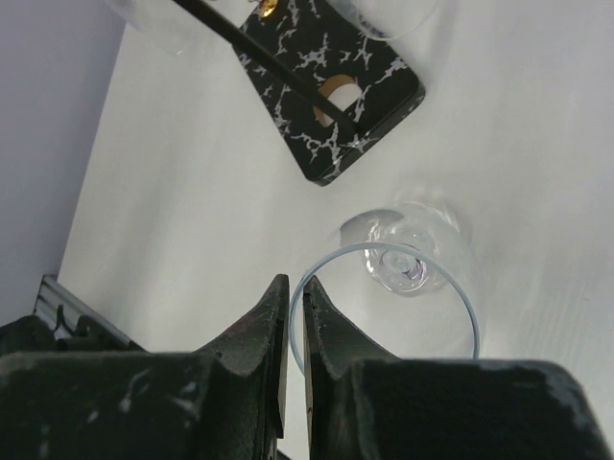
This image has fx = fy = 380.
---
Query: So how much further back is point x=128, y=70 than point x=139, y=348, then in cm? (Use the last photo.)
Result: 16.5
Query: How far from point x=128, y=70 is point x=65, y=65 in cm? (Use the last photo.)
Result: 13.6
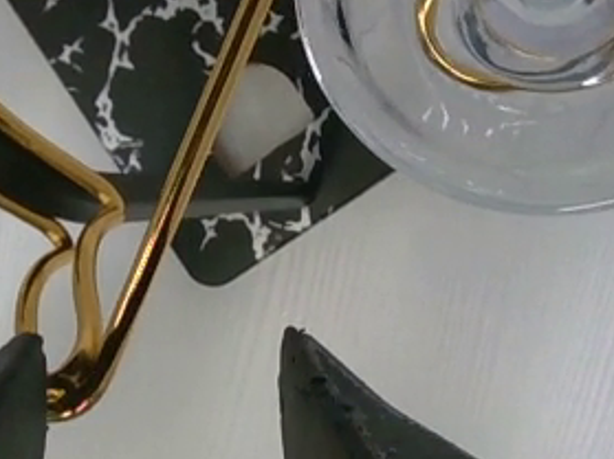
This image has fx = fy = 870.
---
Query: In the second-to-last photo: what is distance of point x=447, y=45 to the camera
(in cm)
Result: 33.2
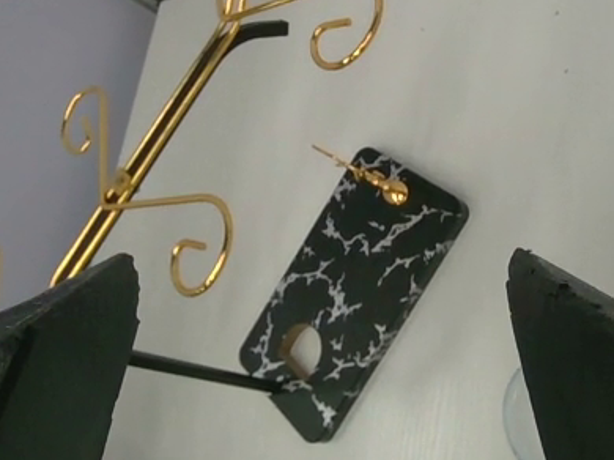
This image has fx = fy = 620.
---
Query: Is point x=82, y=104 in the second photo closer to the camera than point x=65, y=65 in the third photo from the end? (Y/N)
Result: Y.
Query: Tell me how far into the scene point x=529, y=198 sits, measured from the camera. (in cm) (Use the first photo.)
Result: 27.5
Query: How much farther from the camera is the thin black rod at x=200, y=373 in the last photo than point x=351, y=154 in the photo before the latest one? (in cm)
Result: 14.1
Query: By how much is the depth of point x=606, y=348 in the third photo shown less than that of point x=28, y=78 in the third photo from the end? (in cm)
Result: 58.0
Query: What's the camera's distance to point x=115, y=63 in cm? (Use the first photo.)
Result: 73.9
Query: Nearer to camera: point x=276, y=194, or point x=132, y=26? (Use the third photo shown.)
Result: point x=276, y=194
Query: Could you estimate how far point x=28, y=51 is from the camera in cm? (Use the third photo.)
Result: 90.1
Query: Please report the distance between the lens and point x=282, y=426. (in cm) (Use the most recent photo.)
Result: 62.6
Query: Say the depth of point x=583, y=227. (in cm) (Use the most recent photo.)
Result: 48.0
